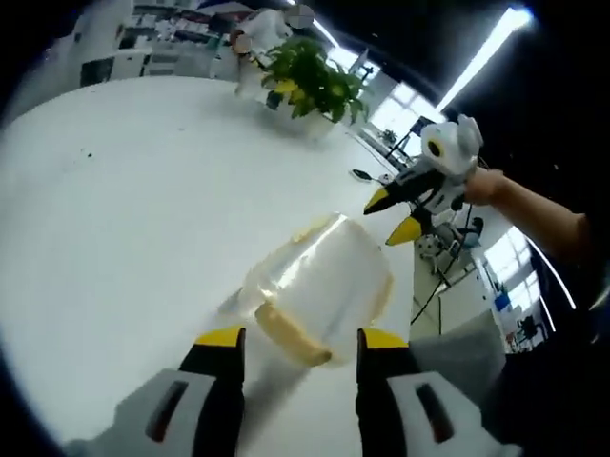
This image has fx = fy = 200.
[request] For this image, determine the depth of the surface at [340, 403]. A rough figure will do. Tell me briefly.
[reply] Looks like 16 centimeters.
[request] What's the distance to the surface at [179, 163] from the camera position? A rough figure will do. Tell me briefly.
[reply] 26 centimeters.
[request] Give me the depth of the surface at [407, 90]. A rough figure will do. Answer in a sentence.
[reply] It's 380 centimeters away.
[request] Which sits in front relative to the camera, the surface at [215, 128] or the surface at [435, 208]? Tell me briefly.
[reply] The surface at [435, 208], it seems.
